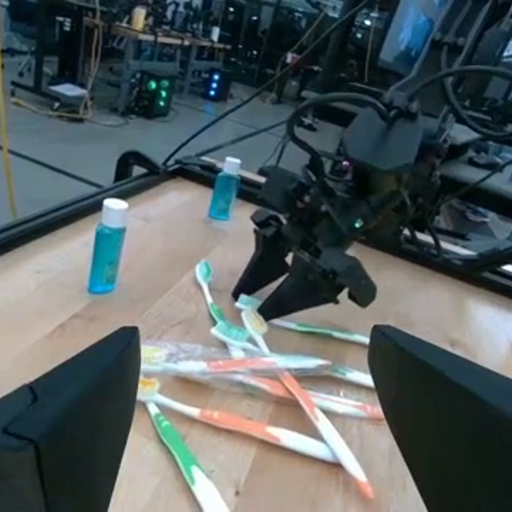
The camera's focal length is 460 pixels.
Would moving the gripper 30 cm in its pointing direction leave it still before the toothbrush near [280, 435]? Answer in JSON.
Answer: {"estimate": false}
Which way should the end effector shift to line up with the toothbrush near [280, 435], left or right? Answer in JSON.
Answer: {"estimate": "right"}
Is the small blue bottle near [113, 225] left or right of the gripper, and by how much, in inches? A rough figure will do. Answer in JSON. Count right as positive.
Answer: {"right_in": -4}
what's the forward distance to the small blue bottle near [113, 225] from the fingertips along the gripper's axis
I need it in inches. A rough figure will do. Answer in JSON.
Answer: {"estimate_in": 12}
